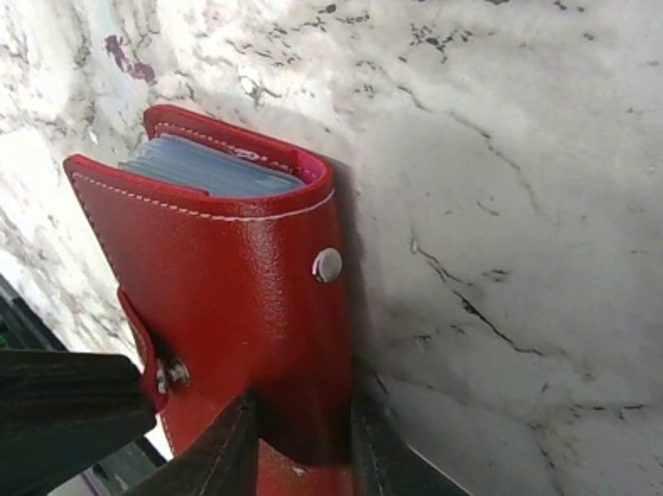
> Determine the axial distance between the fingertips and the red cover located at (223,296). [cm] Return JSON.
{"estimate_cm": 0.7}
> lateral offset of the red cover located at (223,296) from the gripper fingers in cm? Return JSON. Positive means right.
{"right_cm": -1.6}
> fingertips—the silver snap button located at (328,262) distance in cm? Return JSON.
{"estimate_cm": 4.2}
